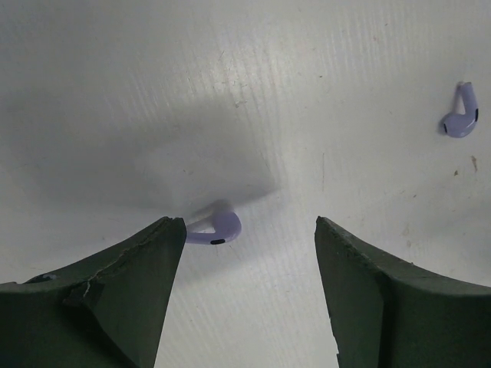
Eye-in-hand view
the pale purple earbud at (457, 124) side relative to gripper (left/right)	Right.
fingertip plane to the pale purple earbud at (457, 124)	68mm.
